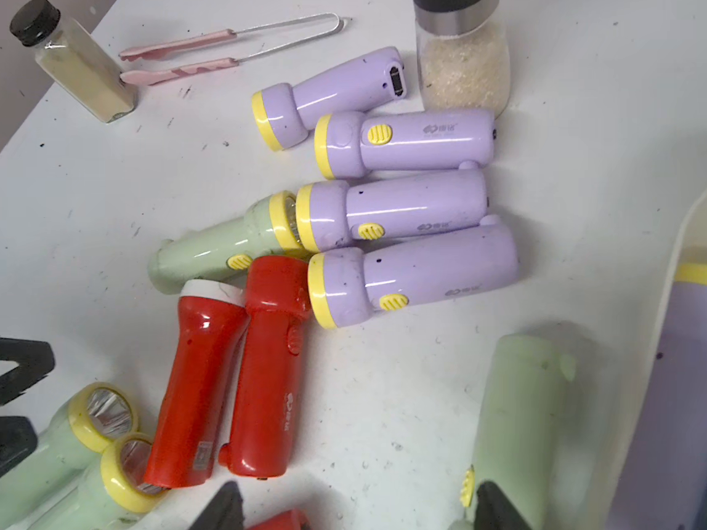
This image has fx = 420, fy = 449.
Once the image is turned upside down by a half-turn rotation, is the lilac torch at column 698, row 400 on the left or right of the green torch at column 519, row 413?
left
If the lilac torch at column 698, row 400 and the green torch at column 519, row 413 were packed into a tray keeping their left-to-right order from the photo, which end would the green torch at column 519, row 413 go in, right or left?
left
